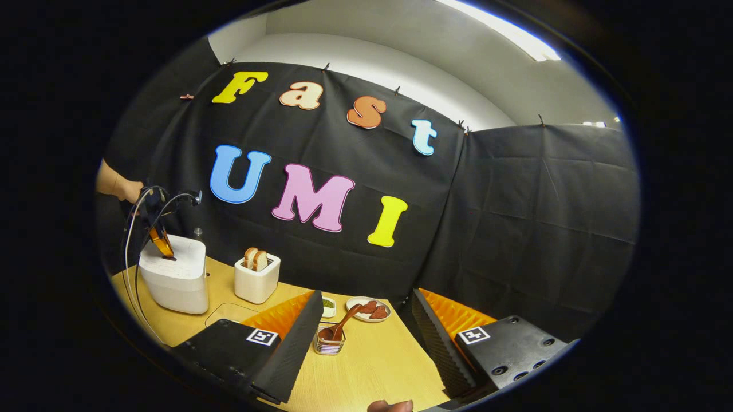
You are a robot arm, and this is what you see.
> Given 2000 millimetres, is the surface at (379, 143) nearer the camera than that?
Yes
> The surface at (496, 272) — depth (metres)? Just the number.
0.693
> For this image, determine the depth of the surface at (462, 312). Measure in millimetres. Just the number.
91
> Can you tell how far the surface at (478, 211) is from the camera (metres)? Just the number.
0.925
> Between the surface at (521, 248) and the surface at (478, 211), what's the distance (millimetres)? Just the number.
369
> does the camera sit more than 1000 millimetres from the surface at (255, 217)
No
